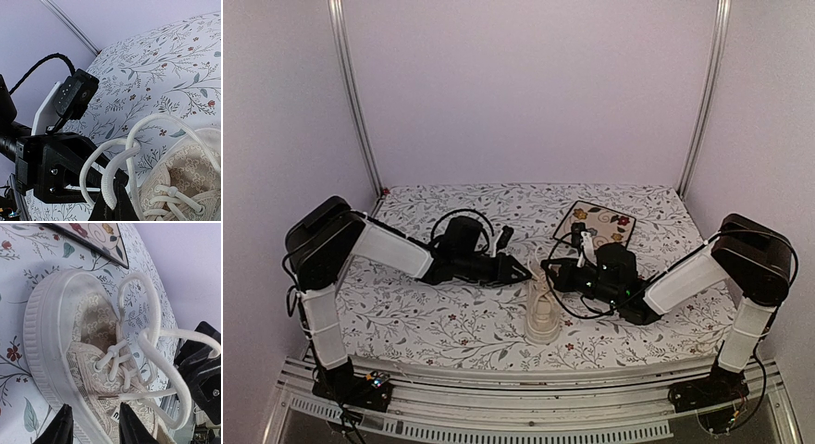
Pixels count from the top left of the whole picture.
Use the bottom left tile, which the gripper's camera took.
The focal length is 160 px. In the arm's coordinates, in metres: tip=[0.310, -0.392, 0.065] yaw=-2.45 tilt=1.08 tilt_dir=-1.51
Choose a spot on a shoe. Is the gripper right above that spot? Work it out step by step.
Shoe: at (56, 338)
Going straight down, the gripper lands at: (96, 410)
Error right in the picture ≈ -0.022 m
Error up in the picture ≈ 0.048 m
Picture right, in the arm's axes = (cos(yaw), sin(yaw)) = (cos(-2.45), sin(-2.45)) = (-0.770, -0.638)
Picture up, in the arm's axes = (-sin(yaw), cos(yaw)) = (0.638, -0.770)
Move = error right × picture right + error up × picture up = -0.022 × (-0.770, -0.638) + 0.048 × (0.638, -0.770) = (0.048, -0.023) m
Target = tip + move = (0.310, -0.392) + (0.048, -0.023) = (0.358, -0.415) m
Length of the move = √(0.048² + (-0.023)²) = 0.053 m
Lined up (within 0.02 m)? 0.053 ≥ 0.02, so no
